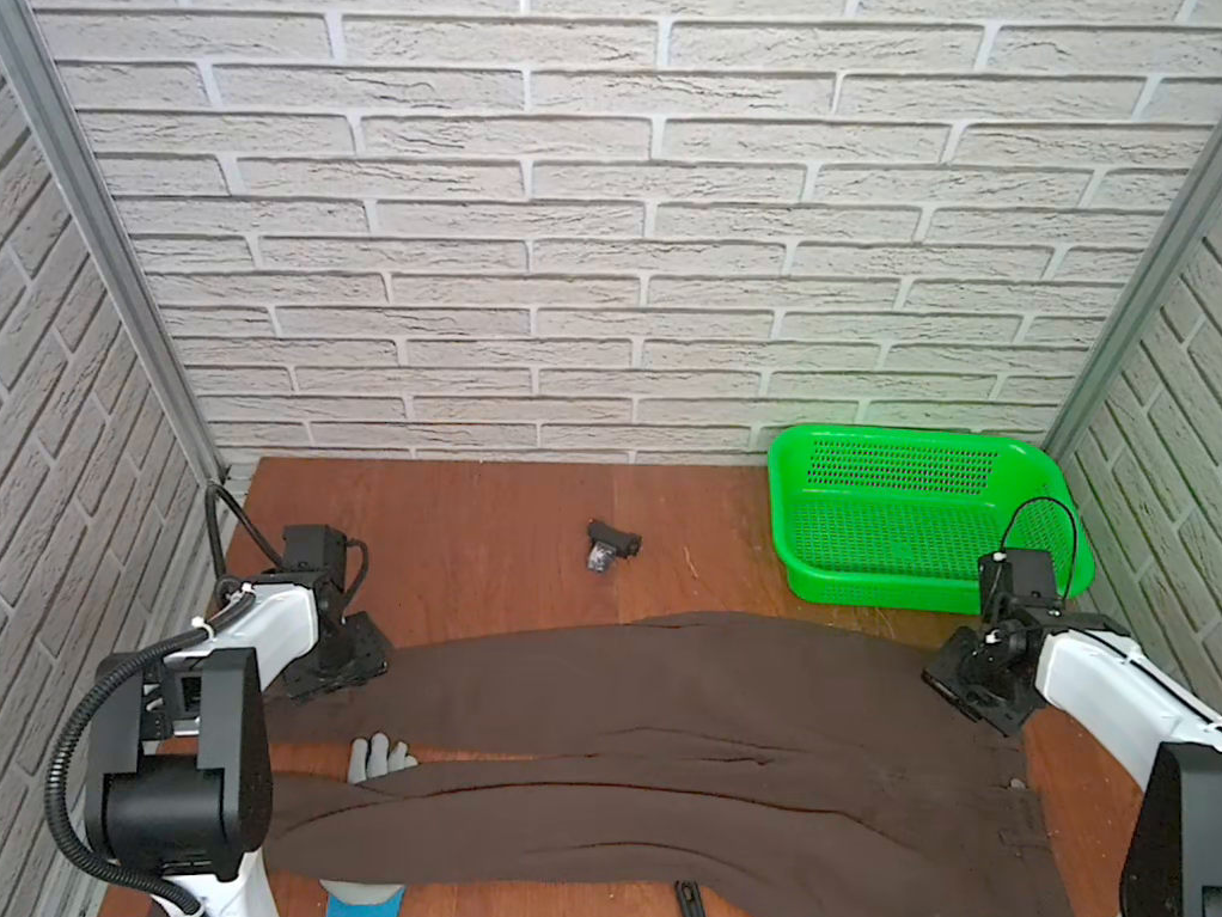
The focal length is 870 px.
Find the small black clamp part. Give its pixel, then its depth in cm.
(605, 544), 114.1 cm
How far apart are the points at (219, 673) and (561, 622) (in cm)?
58.7
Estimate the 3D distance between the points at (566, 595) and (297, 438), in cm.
46.2
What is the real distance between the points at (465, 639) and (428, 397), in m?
0.351
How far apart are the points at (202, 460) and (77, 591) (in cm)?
33.7
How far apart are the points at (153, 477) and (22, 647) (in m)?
0.338
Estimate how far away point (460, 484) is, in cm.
123.5
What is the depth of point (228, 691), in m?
0.529
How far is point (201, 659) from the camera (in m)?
0.555
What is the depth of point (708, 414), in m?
1.207
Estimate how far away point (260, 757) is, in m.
0.539
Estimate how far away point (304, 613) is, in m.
0.714
